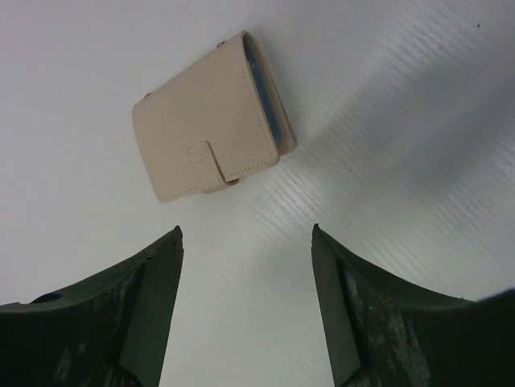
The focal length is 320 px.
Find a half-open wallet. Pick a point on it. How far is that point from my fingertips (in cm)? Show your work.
Where the fingertips would meet: at (246, 237), depth ~ 14.9 cm
Half-open wallet: at (212, 128), depth ~ 19.1 cm
Forward = object depth - fingertip depth = 19.1 - 14.9 = 4.2 cm
Right of the fingertips ~ -2.3 cm
Down from the fingertips ~ -6.0 cm
Distance = sqrt(forward**2 + right**2 + down**2) = sqrt(4.2**2 + (-2.3)**2 + (-6.0)**2) = 7.7 cm
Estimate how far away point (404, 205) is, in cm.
17.4
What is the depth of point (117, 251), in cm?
31.1
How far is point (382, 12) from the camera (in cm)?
15.1
